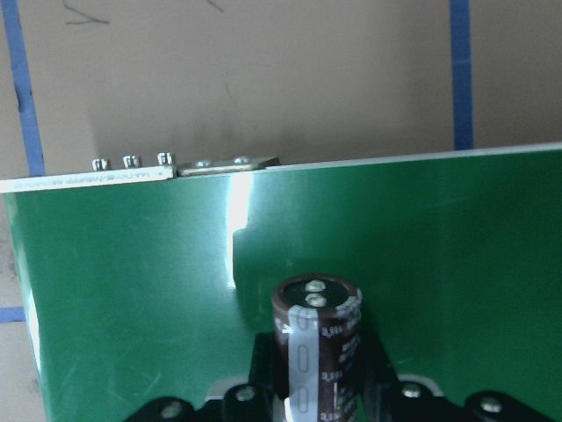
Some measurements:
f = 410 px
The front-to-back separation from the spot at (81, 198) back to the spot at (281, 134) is 57 mm.
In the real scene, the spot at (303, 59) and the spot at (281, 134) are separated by 41 mm, point to point.
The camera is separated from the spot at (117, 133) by 233 mm.
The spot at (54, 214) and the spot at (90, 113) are 86 mm apart.
